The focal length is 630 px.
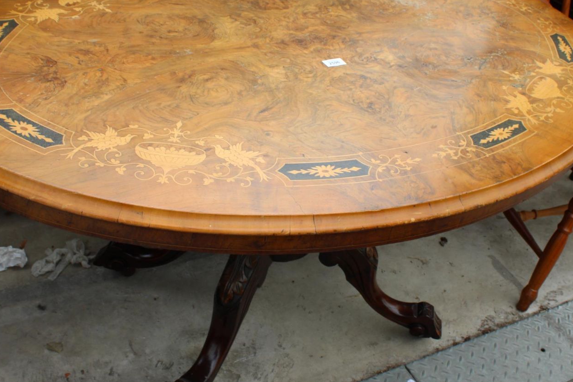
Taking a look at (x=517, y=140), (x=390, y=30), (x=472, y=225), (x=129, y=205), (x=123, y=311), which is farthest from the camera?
(x=472, y=225)

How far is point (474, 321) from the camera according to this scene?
2103mm

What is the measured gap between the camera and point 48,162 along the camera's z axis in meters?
1.07

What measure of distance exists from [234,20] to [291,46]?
194mm

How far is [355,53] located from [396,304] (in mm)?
807

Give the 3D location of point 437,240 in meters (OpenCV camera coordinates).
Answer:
(0.59, 0.19, 2.44)

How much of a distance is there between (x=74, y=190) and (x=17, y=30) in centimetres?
63

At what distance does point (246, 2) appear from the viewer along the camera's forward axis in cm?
174

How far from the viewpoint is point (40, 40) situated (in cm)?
142

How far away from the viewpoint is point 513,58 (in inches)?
62.2

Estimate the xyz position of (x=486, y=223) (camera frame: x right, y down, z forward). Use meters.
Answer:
(0.82, 0.13, 2.55)

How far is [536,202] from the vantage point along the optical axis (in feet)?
8.89

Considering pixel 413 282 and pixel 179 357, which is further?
pixel 413 282

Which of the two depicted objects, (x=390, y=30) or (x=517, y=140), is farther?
(x=390, y=30)

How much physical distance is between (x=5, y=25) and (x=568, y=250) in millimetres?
2130

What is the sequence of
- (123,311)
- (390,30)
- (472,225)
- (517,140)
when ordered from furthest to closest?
1. (472,225)
2. (123,311)
3. (390,30)
4. (517,140)

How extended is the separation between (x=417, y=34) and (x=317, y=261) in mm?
951

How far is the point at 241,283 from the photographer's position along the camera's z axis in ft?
5.40

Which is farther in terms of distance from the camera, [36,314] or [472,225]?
[472,225]

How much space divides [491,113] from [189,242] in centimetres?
72

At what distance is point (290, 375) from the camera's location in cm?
185

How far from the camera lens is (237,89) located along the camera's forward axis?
134 centimetres

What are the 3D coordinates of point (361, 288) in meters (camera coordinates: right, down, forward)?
(0.22, 0.29, 1.88)
